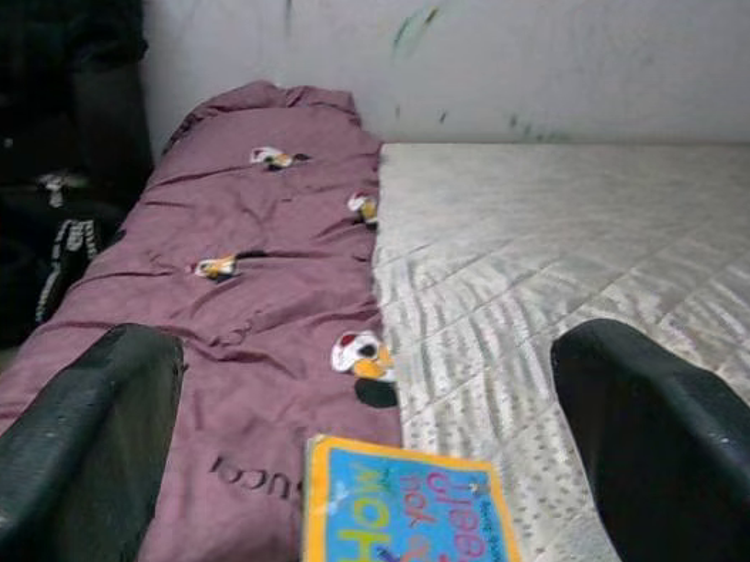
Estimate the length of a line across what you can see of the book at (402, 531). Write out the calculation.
True size ≈ 17.9 cm
Endpoints: (304, 523), (517, 542)
Size in pixels = √((517 − 304)² + (542 − 523)²) = 214 px
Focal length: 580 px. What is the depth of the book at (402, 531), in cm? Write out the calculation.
Depth = focal length × true size / size in pixels = 580 × 17.9 / 214 = 48.5 cm
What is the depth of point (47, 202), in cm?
123.7
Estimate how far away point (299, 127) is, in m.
1.32
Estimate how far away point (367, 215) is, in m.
1.01
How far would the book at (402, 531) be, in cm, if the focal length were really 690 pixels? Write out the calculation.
Depth = focal length × true size / size in pixels = 690 × 17.9 / 214 = 57.7 cm
